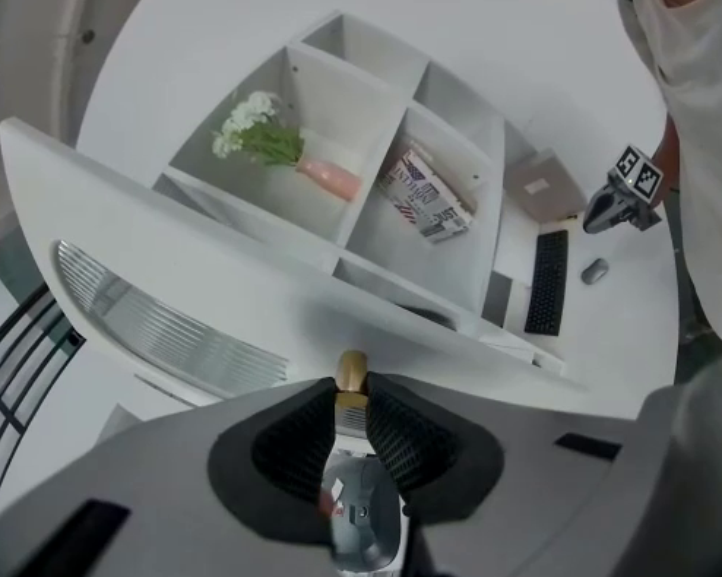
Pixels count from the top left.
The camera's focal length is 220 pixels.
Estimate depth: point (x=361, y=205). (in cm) 34.8 centimetres
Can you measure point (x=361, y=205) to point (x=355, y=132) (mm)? 341 millimetres
